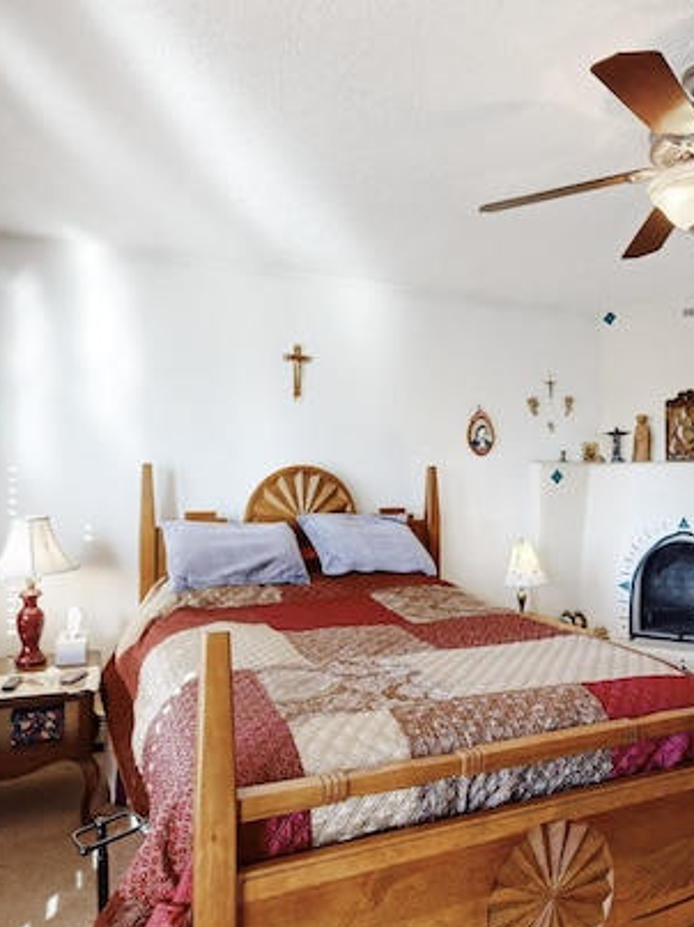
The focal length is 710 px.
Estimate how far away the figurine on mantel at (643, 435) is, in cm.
469.3
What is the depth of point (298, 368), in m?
3.984
